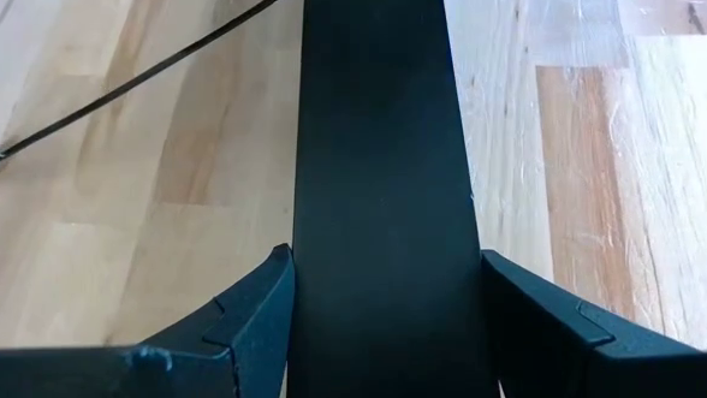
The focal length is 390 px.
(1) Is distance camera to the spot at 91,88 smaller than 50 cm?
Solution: Yes.
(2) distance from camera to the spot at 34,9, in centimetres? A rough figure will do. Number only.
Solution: 23
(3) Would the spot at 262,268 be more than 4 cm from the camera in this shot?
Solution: Yes.
